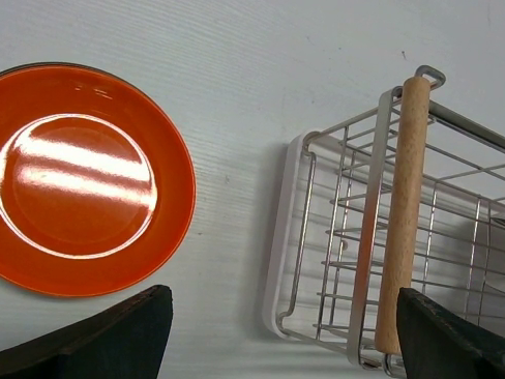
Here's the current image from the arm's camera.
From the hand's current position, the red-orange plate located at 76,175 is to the left.
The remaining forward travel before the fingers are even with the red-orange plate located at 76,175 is 13.7 centimeters.
